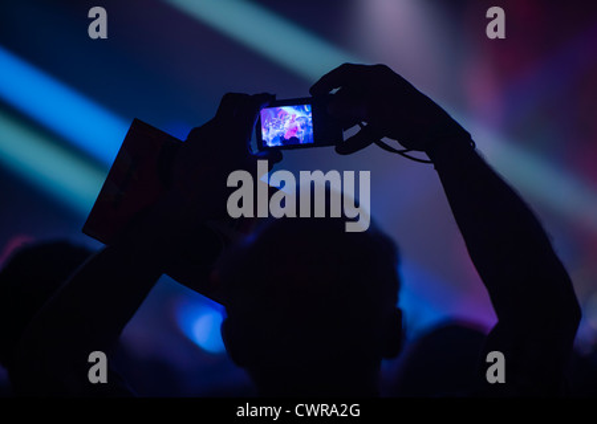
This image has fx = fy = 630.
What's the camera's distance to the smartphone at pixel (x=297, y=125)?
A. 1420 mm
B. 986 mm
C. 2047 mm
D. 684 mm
D
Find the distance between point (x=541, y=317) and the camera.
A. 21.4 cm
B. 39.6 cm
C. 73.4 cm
B
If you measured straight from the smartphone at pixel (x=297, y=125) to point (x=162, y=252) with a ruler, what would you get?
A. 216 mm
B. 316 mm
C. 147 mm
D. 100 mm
B
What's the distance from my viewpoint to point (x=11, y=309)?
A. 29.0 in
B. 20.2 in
B
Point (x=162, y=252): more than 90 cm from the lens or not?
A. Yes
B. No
B
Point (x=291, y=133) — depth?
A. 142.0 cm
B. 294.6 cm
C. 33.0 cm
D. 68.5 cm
D
